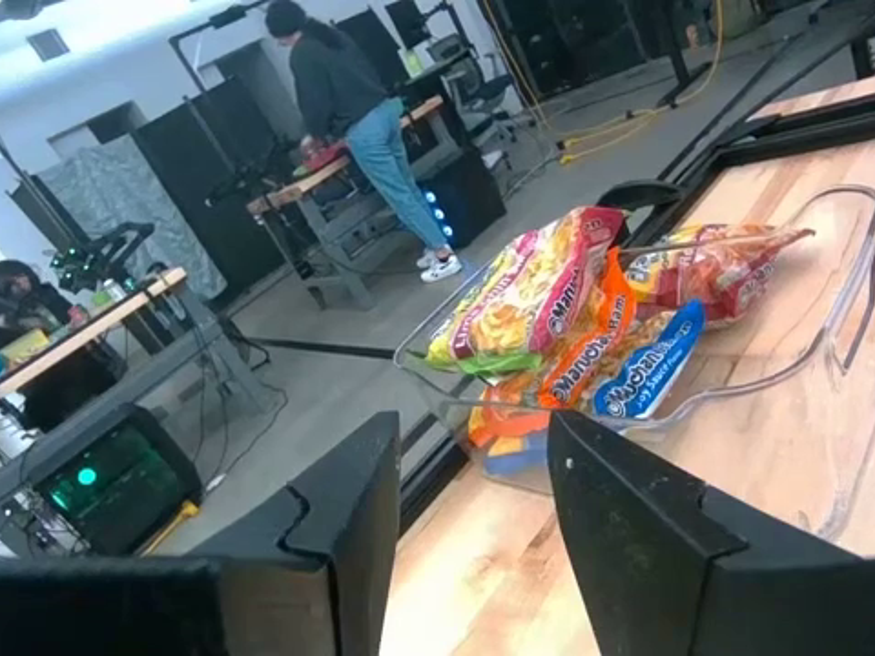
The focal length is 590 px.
- measured depth of the blue ramen packet (cm): 34.5
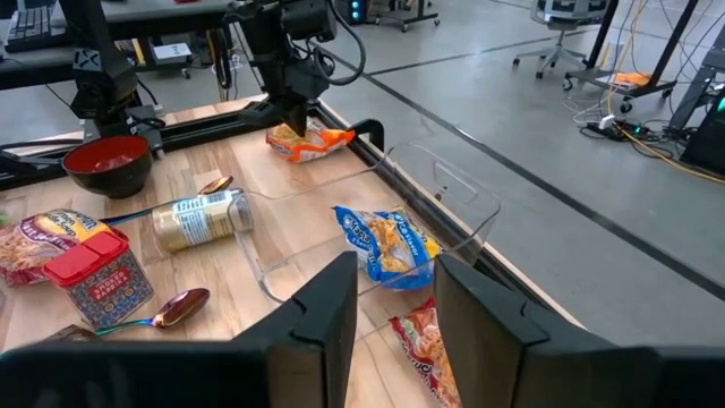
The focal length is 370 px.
- measured depth of the spoon seen at (187, 302) (cm): 38.7
